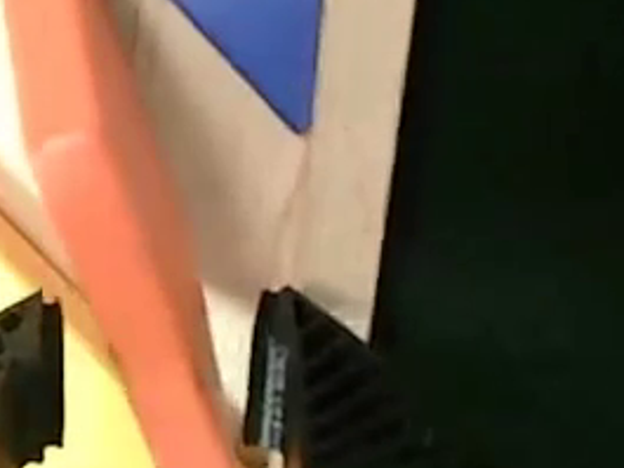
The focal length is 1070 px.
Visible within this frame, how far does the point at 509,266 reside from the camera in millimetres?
146

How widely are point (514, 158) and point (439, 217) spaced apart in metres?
0.012

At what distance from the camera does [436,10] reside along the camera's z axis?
130 millimetres

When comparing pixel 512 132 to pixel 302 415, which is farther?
pixel 512 132

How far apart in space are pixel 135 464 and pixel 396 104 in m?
0.065

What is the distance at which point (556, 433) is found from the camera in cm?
15.8

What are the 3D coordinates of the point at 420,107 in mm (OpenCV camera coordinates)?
(13, -16, 136)

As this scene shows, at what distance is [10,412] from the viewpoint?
109mm

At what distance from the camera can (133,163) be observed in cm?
11.5

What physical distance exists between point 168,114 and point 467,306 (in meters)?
0.048

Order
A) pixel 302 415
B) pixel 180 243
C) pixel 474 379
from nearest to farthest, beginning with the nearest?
pixel 302 415, pixel 180 243, pixel 474 379

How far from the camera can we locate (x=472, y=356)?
152 mm

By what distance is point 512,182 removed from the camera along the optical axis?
14.1 cm

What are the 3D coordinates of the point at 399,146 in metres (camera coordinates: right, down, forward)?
(0.011, -0.011, 0.138)

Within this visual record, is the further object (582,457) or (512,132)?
(582,457)

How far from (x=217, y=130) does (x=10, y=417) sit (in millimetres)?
45

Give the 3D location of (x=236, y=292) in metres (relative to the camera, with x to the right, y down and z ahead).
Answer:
(-0.010, 0.008, 0.144)

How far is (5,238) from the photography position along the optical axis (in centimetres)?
13.8

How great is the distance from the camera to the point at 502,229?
0.143 metres

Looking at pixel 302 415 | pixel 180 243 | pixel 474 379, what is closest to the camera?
pixel 302 415

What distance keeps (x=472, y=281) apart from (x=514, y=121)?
0.023m
